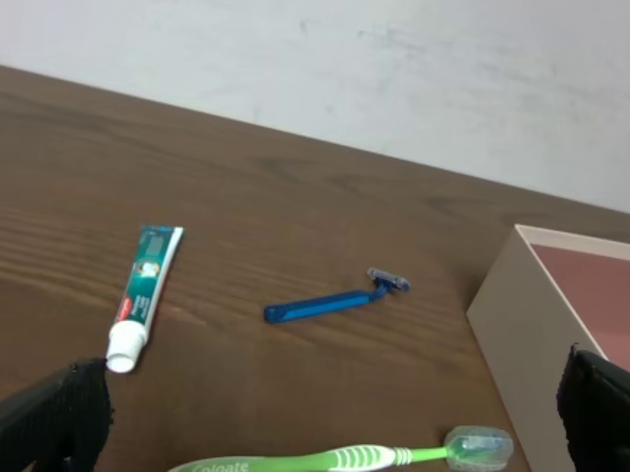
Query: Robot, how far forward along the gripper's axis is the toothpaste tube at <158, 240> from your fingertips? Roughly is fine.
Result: approximately 0.23 m
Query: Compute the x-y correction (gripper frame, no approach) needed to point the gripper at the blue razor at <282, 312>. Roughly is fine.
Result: left by 0.03 m, down by 0.14 m
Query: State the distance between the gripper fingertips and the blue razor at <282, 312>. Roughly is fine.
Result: approximately 0.24 m
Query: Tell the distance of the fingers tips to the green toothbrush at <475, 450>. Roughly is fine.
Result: approximately 0.22 m
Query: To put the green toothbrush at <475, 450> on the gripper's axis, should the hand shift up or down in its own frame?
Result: down
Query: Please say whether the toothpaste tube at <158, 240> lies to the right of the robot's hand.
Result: no
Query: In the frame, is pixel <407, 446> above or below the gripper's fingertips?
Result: below
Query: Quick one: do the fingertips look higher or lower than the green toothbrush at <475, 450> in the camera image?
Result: higher
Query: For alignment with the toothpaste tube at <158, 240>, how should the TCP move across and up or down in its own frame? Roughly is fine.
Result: left by 0.12 m, down by 0.10 m
